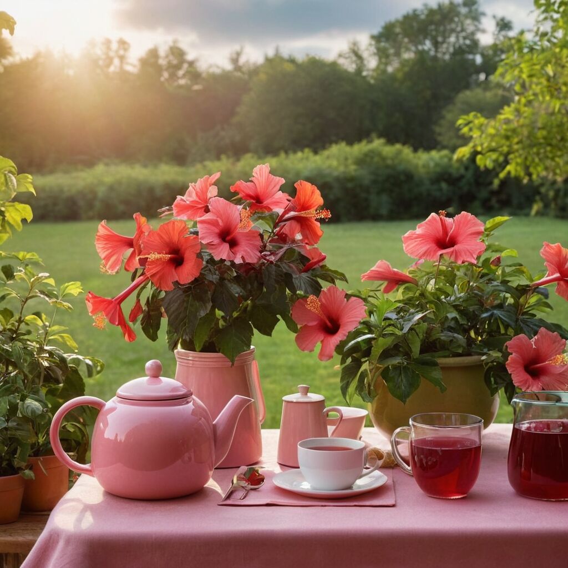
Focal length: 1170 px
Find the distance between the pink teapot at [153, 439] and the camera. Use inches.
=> 60 in
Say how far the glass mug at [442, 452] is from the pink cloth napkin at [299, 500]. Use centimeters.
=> 20 cm
